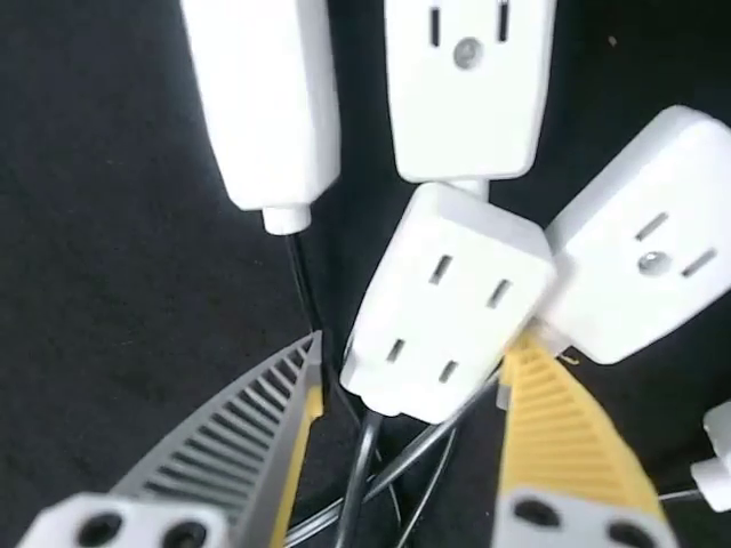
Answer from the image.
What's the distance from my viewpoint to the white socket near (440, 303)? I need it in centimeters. about 10.0 centimeters
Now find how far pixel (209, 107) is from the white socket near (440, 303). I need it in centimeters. about 5.8 centimeters
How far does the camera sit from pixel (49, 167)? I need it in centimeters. about 13.3 centimeters
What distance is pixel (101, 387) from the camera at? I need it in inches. about 6.0 inches
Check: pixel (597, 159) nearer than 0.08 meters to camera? no
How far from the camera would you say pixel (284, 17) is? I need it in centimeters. about 9.2 centimeters
